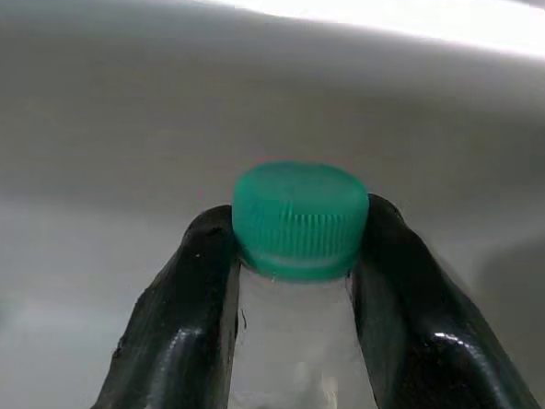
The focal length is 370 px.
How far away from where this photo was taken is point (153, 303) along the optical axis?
6.2 cm

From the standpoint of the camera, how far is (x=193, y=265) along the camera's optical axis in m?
0.066

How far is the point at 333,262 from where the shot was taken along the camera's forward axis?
0.073 metres

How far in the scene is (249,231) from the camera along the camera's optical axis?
0.077 metres

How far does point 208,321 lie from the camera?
0.203ft

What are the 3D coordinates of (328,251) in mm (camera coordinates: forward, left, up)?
(73, -11, -9)

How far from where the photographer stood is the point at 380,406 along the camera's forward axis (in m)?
0.067

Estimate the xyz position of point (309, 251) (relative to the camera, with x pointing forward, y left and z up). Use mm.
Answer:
(72, -7, -9)

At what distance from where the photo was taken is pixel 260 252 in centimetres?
7.7

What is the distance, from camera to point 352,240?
0.250 ft

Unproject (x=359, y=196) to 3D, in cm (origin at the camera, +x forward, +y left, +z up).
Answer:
(8.0, -1.9, 0.2)

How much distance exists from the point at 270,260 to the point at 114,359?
3.3 cm

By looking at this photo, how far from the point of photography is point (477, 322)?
0.065m

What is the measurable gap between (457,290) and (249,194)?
43 millimetres
